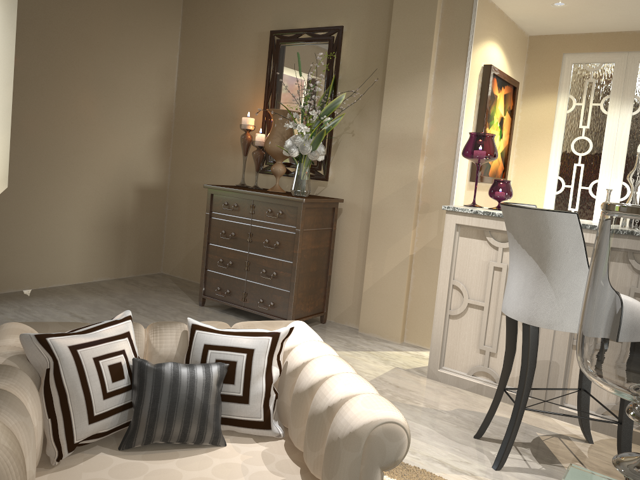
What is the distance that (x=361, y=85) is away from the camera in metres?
3.48

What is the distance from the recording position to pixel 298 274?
3.31 meters

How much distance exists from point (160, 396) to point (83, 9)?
11.0ft

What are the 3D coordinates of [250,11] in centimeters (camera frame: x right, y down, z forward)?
(-50, -165, 397)

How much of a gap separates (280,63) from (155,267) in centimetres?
195

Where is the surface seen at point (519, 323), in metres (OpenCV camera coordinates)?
(0.92, 0.38, 2.62)

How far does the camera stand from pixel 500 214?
8.49 feet

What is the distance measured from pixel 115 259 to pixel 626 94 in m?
3.76

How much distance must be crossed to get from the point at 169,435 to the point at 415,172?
7.67 feet

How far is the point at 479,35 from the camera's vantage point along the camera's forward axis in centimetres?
316

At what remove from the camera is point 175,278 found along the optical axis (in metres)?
4.51

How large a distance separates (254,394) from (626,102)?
337cm

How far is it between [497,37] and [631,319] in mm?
3004

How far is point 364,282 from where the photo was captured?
11.4 feet

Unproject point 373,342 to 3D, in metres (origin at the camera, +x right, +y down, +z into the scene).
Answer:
(0.32, 0.60, 3.35)

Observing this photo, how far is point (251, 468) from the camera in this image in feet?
4.00

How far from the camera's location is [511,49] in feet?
12.0

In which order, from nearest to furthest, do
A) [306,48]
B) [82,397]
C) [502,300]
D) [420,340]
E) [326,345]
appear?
[82,397] < [326,345] < [502,300] < [420,340] < [306,48]

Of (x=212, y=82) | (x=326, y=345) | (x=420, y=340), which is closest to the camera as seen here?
(x=326, y=345)

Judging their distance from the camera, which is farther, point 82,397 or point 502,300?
point 502,300

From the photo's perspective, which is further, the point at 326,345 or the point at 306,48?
the point at 306,48

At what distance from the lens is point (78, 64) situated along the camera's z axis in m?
3.74

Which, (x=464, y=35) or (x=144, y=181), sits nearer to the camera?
(x=464, y=35)
